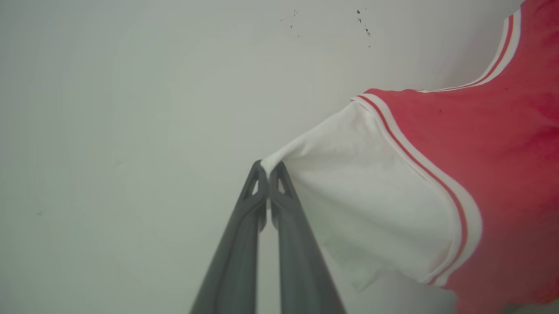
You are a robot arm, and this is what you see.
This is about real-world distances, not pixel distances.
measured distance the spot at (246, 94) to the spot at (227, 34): 7.6 cm
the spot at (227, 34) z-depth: 26.5 cm
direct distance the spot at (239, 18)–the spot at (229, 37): 2.5 cm
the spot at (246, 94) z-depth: 28.3 cm
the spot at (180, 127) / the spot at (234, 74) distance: 9.8 cm
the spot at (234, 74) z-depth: 28.0 cm
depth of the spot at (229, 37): 26.5 cm
